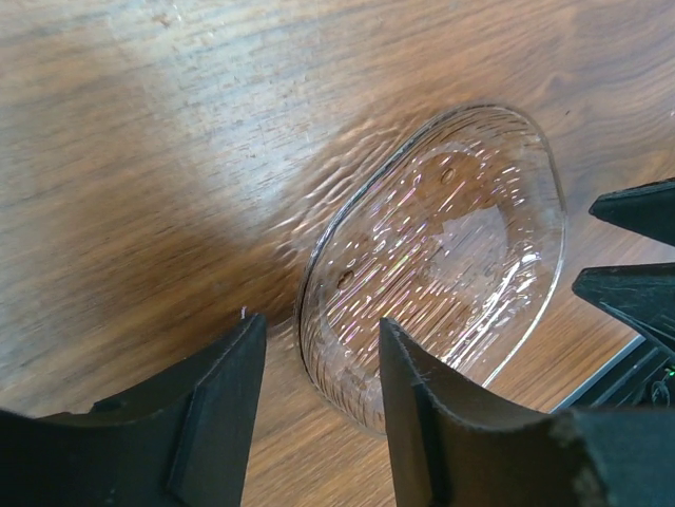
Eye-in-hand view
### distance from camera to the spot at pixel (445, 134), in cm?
Depth: 17.2 cm.

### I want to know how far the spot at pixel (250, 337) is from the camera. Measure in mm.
About 123 mm.

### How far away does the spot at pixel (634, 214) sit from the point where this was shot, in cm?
Estimated at 20.4 cm.

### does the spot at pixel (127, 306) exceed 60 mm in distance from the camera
yes

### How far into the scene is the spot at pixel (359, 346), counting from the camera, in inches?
It's about 7.4 in away.

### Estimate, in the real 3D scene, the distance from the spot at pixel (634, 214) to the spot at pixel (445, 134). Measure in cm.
Close to 11.2 cm.

